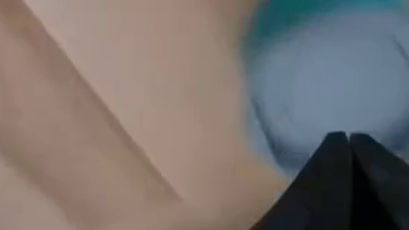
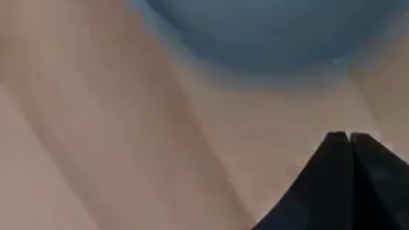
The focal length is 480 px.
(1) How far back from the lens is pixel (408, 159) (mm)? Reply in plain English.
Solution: Pixel (408, 159) has a depth from the camera of 125 mm.
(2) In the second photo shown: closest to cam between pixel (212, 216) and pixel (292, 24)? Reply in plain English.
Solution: Between pixel (212, 216) and pixel (292, 24), the lens is nearest to pixel (292, 24).
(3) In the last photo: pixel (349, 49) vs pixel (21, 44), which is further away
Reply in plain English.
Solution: Of pixel (349, 49) and pixel (21, 44), the more remote from the camera is pixel (21, 44).
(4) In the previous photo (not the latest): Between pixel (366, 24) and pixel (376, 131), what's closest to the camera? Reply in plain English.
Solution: Between pixel (366, 24) and pixel (376, 131), the one closer to the camera is pixel (366, 24).
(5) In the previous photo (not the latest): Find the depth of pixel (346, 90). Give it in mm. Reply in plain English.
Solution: In camera coordinates, pixel (346, 90) has a depth of 145 mm.
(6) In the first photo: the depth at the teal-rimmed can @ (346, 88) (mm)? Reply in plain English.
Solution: The depth of the teal-rimmed can @ (346, 88) is 144 mm.
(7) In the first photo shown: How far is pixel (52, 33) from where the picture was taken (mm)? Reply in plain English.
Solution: Pixel (52, 33) has a depth from the camera of 168 mm.
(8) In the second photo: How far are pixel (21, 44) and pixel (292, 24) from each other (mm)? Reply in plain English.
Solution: Measured in 3D, the distance from pixel (21, 44) to pixel (292, 24) is 81 mm.
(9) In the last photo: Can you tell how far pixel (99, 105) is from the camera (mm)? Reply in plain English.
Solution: Seen from the camera, pixel (99, 105) lies at a depth of 149 mm.
